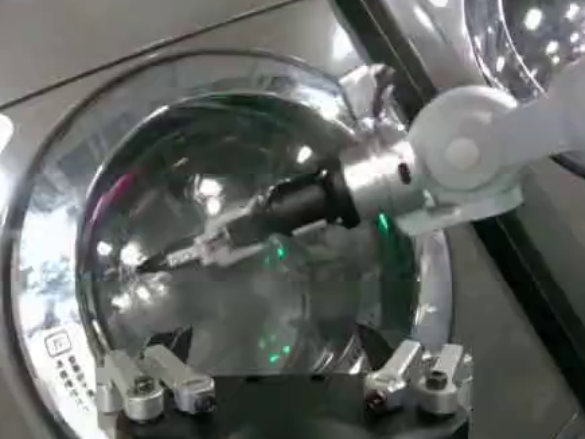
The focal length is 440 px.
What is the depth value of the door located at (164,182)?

Approx. 0.566m.

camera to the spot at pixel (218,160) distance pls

Approx. 0.590m.

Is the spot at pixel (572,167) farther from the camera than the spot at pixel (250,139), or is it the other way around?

The spot at pixel (572,167).

